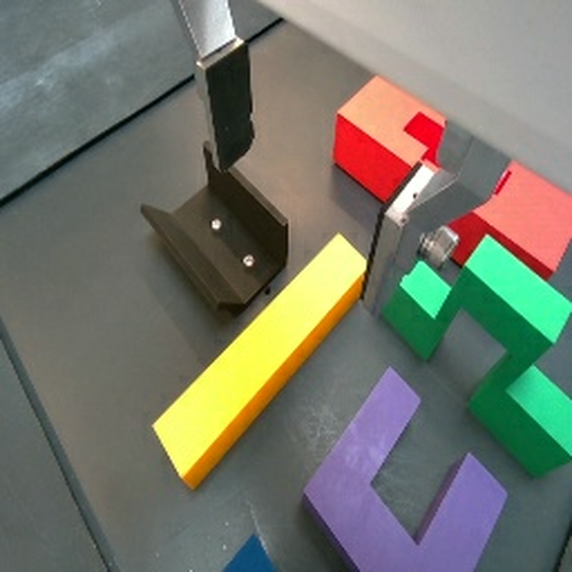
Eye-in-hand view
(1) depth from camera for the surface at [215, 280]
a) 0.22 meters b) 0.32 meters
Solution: b
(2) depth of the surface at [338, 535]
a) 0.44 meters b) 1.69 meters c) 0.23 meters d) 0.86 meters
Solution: c
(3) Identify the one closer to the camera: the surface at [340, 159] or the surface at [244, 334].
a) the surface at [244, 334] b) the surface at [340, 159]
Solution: a
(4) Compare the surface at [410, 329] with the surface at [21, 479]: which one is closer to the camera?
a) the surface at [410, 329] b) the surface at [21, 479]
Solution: b
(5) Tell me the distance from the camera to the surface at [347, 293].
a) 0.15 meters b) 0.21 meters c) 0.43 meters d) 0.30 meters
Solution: d
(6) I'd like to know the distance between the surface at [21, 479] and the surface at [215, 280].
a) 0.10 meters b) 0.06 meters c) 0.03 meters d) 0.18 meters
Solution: d
